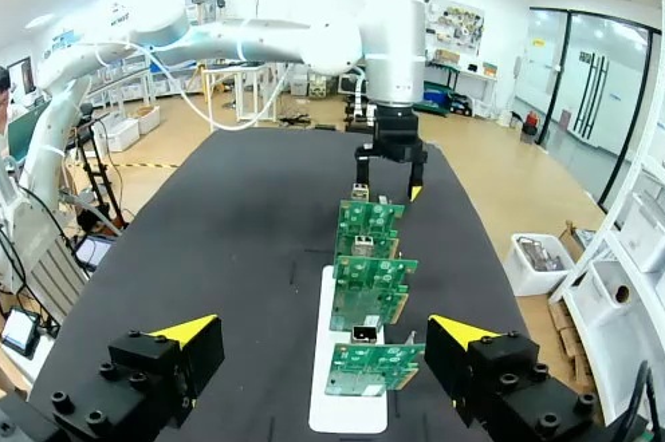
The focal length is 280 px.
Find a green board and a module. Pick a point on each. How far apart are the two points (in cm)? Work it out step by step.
Green board: at (366, 370), depth ≈ 19.1 cm
Module: at (366, 224), depth ≈ 29.5 cm
Gap across the image ≈ 10.9 cm
Depth gap = 29.5 − 19.1 = 10.4 cm
Total distance = √(gap across the image² + depth gap²) = √(10.9² + 10.4²) = 15.1 cm
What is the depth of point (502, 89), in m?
3.636
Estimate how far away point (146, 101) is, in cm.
313.2
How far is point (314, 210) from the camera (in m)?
0.505
